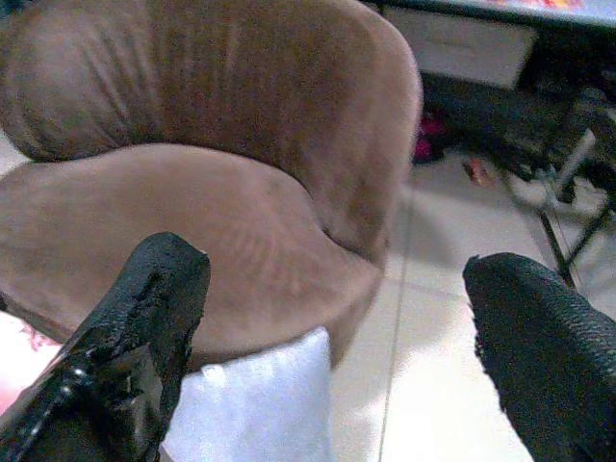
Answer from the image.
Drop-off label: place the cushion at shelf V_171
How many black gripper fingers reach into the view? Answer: Two.
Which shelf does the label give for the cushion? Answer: Shelf V_171
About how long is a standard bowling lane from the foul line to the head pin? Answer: It is about 18 metres, or 60 feet, long.
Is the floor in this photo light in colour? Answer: Yes, it is.
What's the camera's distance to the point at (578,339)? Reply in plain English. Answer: Approximately 6.4 cm.
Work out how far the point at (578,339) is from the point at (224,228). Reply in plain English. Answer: Around 64.5 cm, point to point.
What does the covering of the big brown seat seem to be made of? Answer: Soft, velvety fabric.
